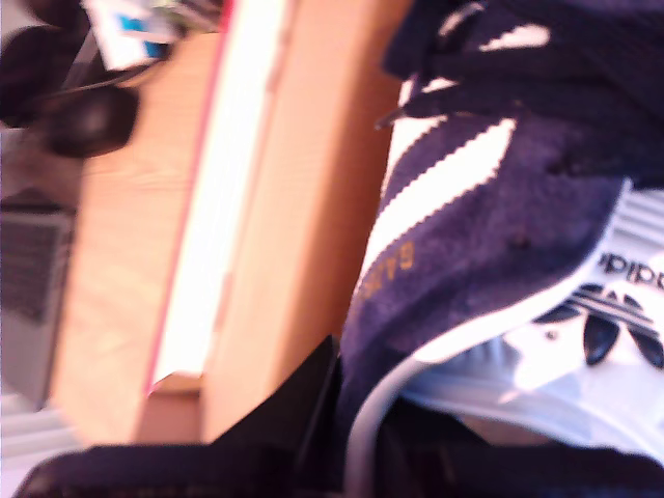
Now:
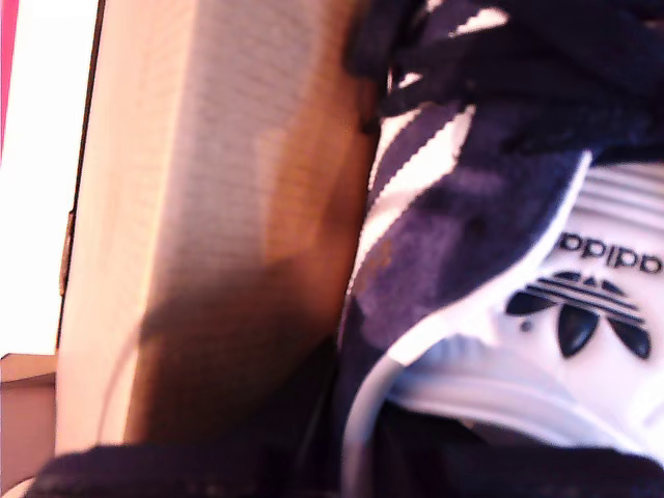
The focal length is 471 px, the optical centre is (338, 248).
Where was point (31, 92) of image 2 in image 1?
[226, 165]
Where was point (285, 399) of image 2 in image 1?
on the gripper
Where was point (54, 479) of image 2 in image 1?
on the gripper
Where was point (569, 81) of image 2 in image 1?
moved
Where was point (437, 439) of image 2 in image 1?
on the gripper
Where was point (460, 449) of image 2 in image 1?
on the gripper
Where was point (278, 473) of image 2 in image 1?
on the gripper
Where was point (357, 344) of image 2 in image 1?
on the gripper
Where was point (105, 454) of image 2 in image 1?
on the gripper
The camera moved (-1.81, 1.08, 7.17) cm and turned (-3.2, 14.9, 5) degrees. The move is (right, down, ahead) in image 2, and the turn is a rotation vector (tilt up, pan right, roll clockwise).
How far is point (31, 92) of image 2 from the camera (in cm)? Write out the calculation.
In image 1: (226, 165)
Lens distortion: small
With the camera's turn undone = (226, 165) rotated by (3.2, -14.9, -5) degrees = (73, 144)
Parallax in y = 144 − 92 = 52 px
Pixels from centre = 144 − 248 = -104 px
Depth = (focal length × move down − pixels from centre × move ahead) / parallax = (471 × 1.08 − (-104) × 7.17) / 52 = (508.68 − (-745.68)) / 52 = 1254.36 / 52 = 24.1 cm
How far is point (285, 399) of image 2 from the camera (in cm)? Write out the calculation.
In image 1: it moves with the camera, so can't triangulate
Depth by eye ≈ 9.4 cm
